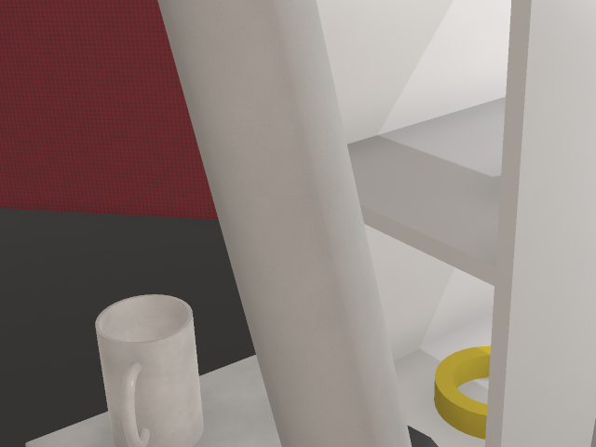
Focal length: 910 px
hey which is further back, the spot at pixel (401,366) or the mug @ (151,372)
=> the spot at pixel (401,366)
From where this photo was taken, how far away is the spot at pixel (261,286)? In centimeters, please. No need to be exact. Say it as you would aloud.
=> thirty-five centimetres
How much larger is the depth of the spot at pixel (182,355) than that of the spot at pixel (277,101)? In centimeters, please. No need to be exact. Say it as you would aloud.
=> forty-two centimetres
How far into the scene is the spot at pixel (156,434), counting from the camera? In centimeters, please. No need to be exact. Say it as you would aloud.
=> seventy-five centimetres
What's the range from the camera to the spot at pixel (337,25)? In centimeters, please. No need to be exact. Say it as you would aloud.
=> sixty-nine centimetres
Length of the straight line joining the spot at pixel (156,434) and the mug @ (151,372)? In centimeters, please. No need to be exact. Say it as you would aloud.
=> six centimetres
